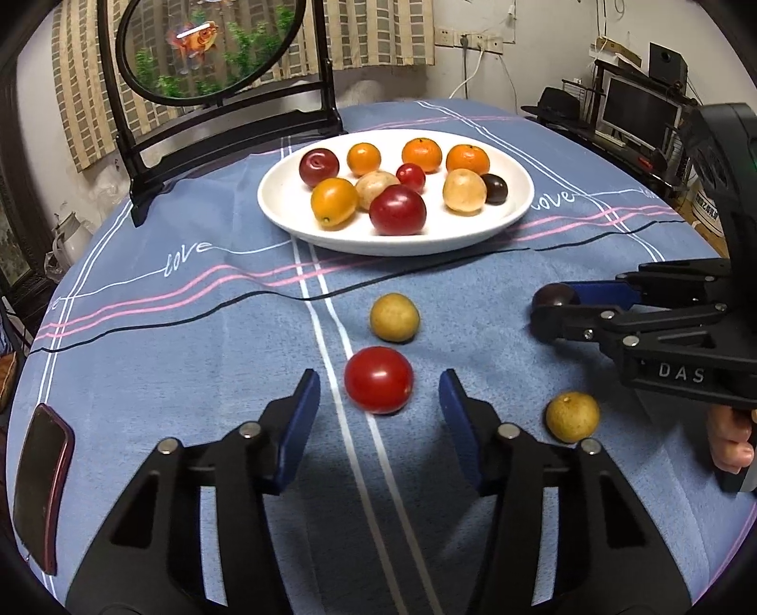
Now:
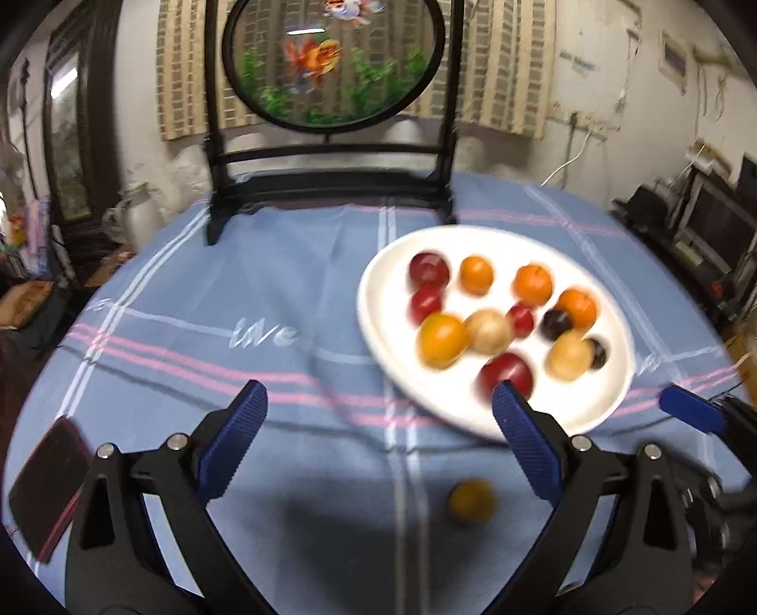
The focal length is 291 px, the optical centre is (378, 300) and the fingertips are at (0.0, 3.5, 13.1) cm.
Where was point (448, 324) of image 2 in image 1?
[334, 185]
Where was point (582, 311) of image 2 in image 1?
[469, 159]
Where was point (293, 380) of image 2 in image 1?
[212, 271]
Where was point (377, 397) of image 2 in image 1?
[289, 265]
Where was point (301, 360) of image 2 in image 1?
[218, 257]
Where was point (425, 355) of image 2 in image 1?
[320, 218]
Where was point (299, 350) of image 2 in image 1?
[215, 251]
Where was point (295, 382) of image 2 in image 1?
[214, 271]
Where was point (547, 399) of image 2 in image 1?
[445, 224]
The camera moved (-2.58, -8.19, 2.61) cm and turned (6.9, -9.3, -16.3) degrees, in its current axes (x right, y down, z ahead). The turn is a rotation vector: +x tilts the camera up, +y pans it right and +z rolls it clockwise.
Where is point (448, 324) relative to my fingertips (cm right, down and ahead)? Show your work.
Match in image 1: (334, 185)
Lens distortion: too large to triangulate
Depth ≈ 19.5 cm
Right of the camera = (x - centre x) · depth / focal length = (448 - 378) · 19.5 / 291 = 4.7 cm
Down from the camera = (y - centre y) · depth / focal length = (324 - 300) · 19.5 / 291 = 1.6 cm
Offset = (right, down, depth) - fingertips = (4.7, 1.6, 19.5) - (0.0, 3.5, 13.1) = (4.7, -1.9, 6.4) cm
Between the fingers? no
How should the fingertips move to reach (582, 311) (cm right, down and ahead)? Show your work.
Match in image 1: (469, 159)
Lens distortion: too large to triangulate
Depth ≈ 21.7 cm
Right of the camera ≈ 18.5 cm
Down from the camera ≈ 1.0 cm
Offset = (right, down, depth) - fingertips = (18.5, 1.0, 21.7) - (0.0, 3.5, 13.1) = (18.5, -2.5, 8.6) cm
Between the fingers? no
